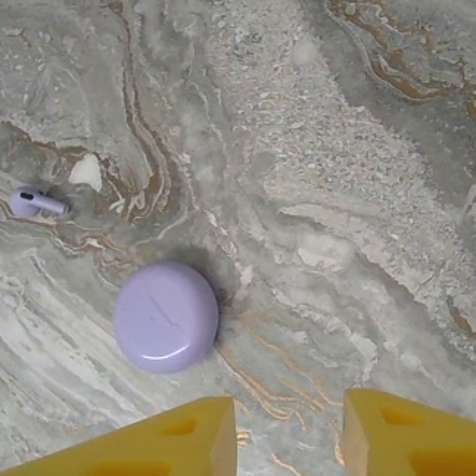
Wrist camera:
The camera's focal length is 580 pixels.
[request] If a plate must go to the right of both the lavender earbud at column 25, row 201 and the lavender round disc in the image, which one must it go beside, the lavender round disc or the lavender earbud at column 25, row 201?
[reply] The lavender round disc.
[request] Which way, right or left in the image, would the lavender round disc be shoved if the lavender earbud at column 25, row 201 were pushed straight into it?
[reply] Right.
